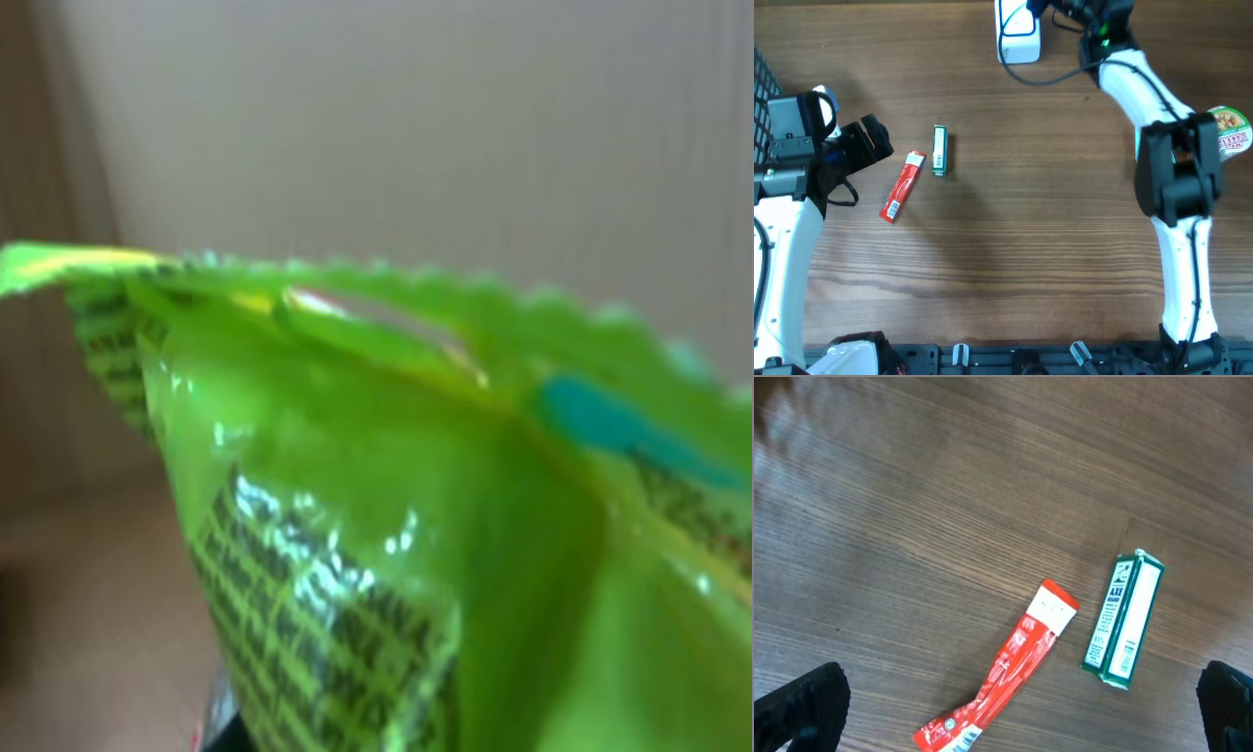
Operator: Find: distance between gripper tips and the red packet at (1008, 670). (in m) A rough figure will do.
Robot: 0.16
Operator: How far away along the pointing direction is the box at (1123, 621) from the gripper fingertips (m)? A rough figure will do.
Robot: 0.14
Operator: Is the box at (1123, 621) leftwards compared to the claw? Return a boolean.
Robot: false
